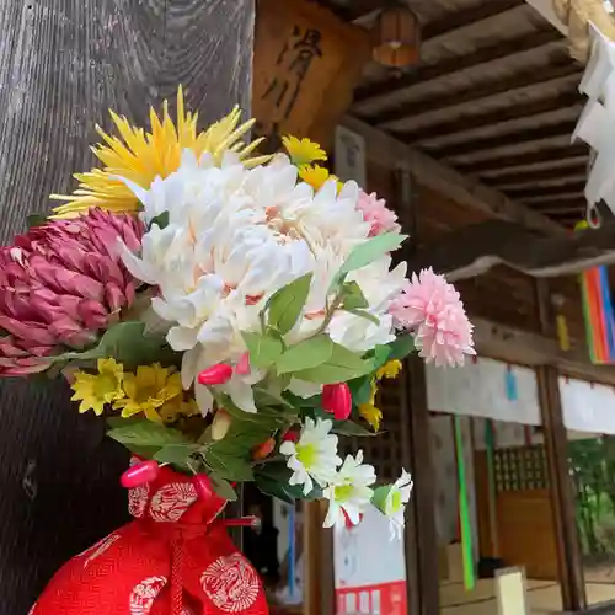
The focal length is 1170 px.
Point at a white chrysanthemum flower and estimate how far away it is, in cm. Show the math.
Location: (250, 260)
Edges: (124, 247), (400, 284)
Apparent span = √((400 − 124)² + (284 − 247)²) = 278 px
Real span ≈ 12.7 cm
Depth = focal length × real span ÷ apparent span = 1170 × 12.7 ÷ 278 = 53.4 cm
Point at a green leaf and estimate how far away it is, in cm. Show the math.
Location: (124, 347)
Edges: (49, 358), (166, 343)
Apparent span = √((166 − 49)² + (358 − 343)²) = 118 px
Real span ≈ 5.5 cm
Depth = focal length × real span ÷ apparent span = 1170 × 5.5 ÷ 118 = 54.5 cm
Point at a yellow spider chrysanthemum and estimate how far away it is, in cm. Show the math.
Location: (151, 156)
Edges: (53, 198), (252, 119)
Apparent span = √((252 − 53)² + (198 − 119)²) = 214 px
Real span ≈ 10.8 cm
Depth = focal length × real span ÷ apparent span = 1170 × 10.8 ÷ 214 = 59.0 cm
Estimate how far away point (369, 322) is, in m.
0.54
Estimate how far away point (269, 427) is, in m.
0.56
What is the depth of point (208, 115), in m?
0.74
